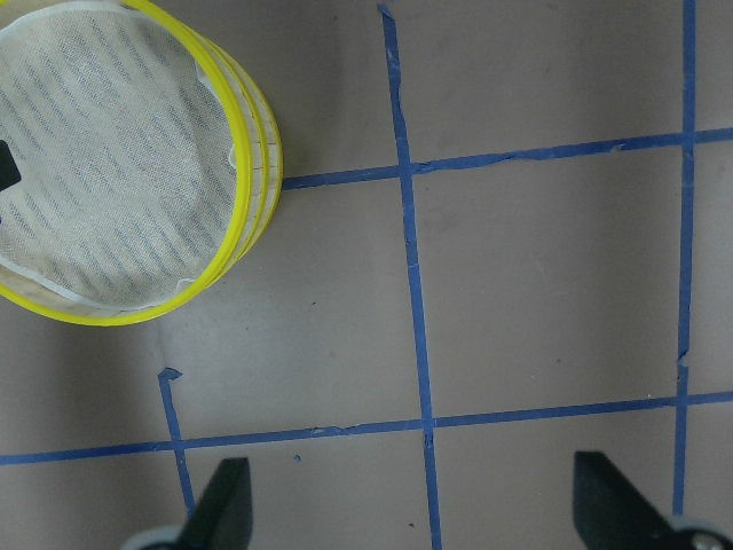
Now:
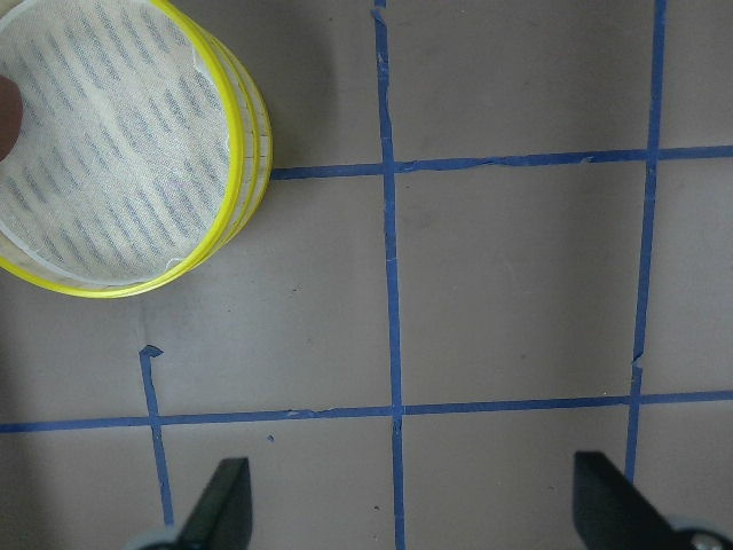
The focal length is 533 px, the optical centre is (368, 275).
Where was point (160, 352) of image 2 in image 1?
[179, 374]
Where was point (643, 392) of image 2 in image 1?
[689, 392]
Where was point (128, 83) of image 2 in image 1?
[127, 98]
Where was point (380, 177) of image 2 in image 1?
[397, 179]
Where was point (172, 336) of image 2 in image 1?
[190, 357]
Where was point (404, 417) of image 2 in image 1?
[436, 430]
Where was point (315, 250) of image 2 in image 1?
[333, 260]
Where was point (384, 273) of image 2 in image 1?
[406, 280]
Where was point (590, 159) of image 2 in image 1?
[620, 147]
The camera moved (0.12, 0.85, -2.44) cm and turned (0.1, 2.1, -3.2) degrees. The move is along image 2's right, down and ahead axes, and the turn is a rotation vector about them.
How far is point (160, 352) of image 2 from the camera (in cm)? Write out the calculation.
In image 1: (179, 374)
Lens distortion: small
Corrected for the turn = (179, 374) rotated by (-0.1, -2.1, 3.2) degrees = (151, 365)
Parallax in y = 365 - 352 = 13 px
Pixels from centre = 365 - 275 = 90 px
Depth = (focal length * move down - pixels from centre * move ahead) / parallax = (533 * 0.85 - 90 * (-2.44)) / 13 = (453.05 - (-219.6)) / 13 = 672.65 / 13 = 51.7 cm
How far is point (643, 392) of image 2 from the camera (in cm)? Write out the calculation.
In image 1: (689, 392)
Lens distortion: small
Corrected for the turn = (689, 392) rotated by (-0.1, -2.1, 3.2) degrees = (656, 407)
Parallax in y = 407 - 392 = 15 px
Pixels from centre = 407 - 275 = 132 px
Depth = (focal length * move down - pixels from centre * move ahead) / parallax = (533 * 0.85 - 132 * (-2.44)) / 15 = (453.05 - (-322.08)) / 15 = 775.13 / 15 = 51.7 cm
